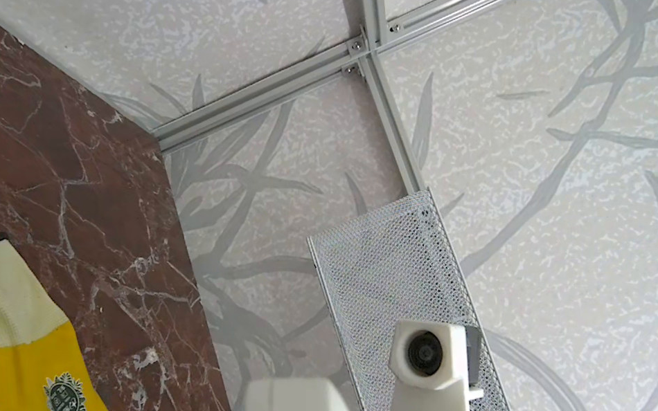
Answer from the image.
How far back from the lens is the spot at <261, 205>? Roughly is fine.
approx. 0.78 meters
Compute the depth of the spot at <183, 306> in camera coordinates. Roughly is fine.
approx. 0.64 meters
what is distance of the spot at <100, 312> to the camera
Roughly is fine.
approx. 0.46 meters
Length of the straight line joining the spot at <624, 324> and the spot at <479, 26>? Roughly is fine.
approx. 0.47 meters
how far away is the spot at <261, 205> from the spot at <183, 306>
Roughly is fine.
approx. 0.21 meters
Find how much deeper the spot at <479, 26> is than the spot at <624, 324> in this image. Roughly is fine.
approx. 0.13 meters
